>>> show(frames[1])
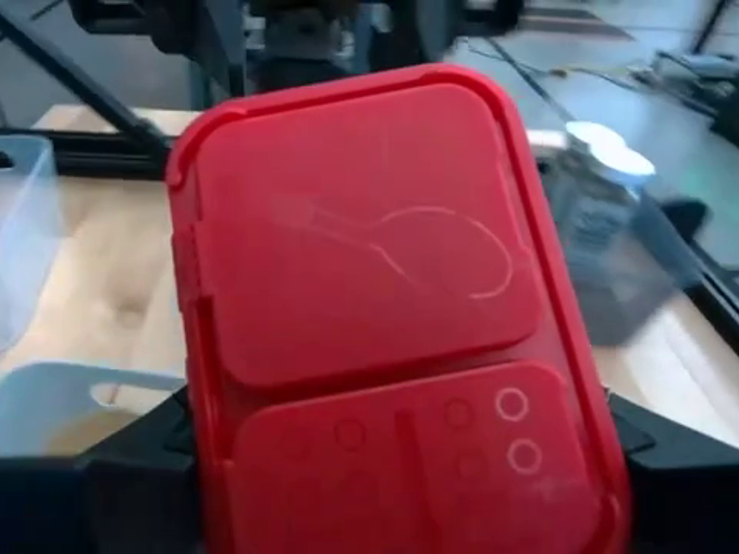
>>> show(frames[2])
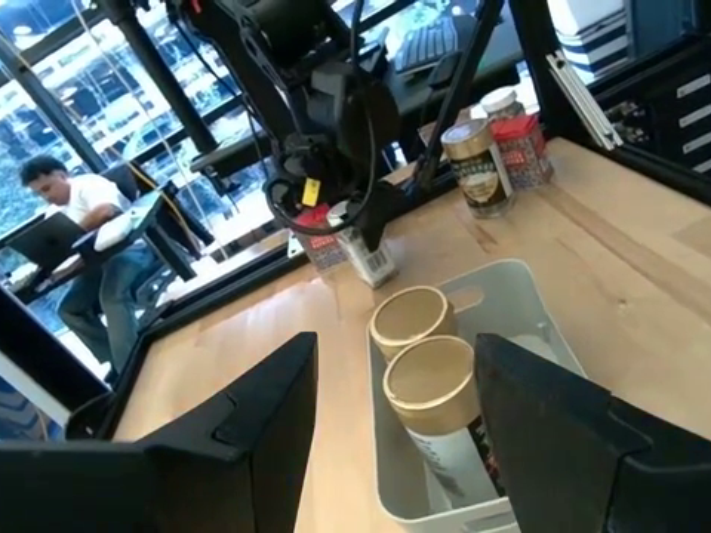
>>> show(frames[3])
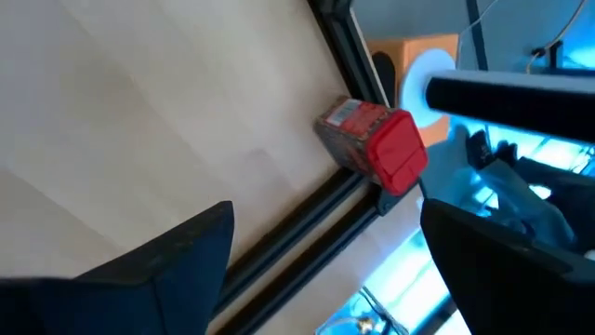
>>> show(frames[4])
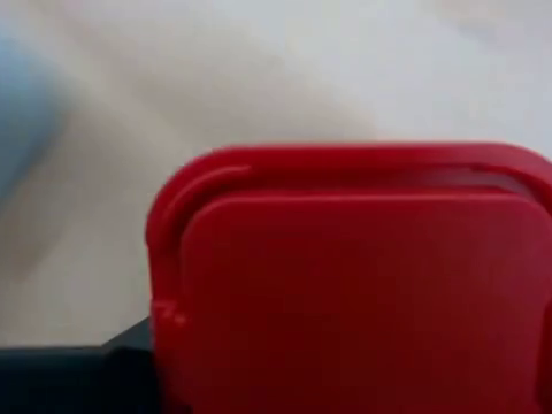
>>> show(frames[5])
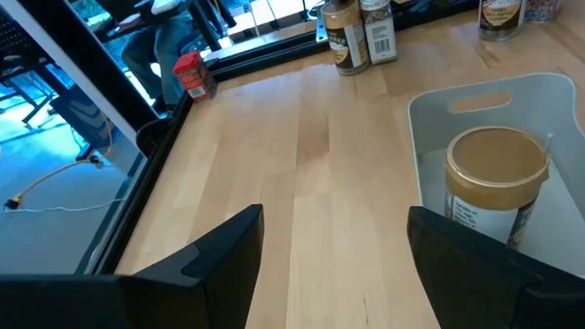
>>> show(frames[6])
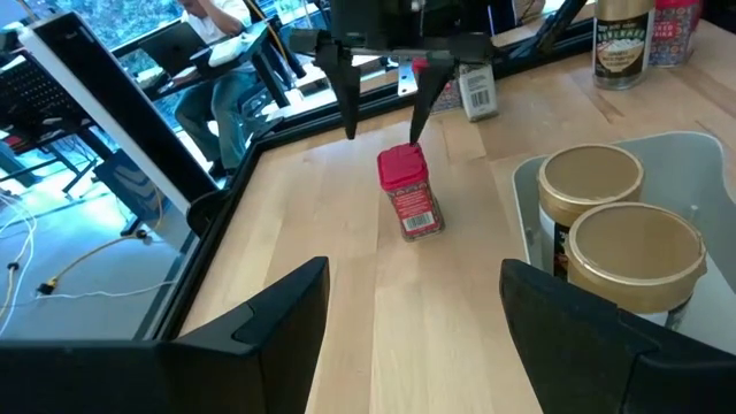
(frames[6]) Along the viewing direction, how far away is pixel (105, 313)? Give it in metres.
Relative to the camera, pixel (105, 313) sits at a depth of 2.028 m.
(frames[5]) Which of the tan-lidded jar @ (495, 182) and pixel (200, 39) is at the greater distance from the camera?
In terms of distance to the camera, between the tan-lidded jar @ (495, 182) and pixel (200, 39) the larger belongs to pixel (200, 39).
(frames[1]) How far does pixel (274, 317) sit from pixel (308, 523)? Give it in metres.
Straight-line distance, pixel (308, 523) to pixel (274, 317): 0.026 m.
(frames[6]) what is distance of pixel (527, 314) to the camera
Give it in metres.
Pixel (527, 314) is at a depth of 0.088 m.
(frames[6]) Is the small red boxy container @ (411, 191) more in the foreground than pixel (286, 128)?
yep
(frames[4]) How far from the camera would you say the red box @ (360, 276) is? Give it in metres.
The distance from the camera to the red box @ (360, 276) is 0.049 m.
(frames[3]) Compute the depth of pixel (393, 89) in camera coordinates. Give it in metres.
Pixel (393, 89) is at a depth of 1.139 m.
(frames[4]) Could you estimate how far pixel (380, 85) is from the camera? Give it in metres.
From where the picture was taken, pixel (380, 85) is about 0.140 m away.
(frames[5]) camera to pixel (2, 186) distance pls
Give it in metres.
The distance from the camera to pixel (2, 186) is 2.720 m.
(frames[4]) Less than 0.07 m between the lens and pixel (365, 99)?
nope
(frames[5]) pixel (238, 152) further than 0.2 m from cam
yep
